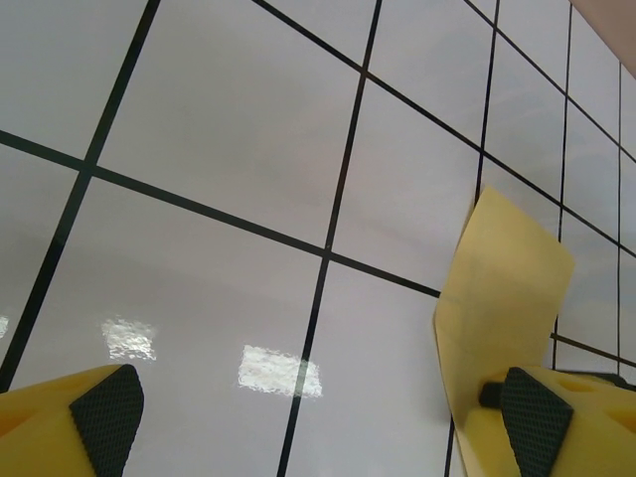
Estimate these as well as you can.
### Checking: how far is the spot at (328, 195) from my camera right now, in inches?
Roughly 7.2 inches

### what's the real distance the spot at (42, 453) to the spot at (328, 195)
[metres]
Roughly 0.142 metres

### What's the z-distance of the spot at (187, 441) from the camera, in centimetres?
Roughly 13.9 centimetres

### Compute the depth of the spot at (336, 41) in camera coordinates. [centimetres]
Roughly 19.7 centimetres

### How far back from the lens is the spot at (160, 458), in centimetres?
Roughly 13.3 centimetres

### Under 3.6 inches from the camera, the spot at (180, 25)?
No

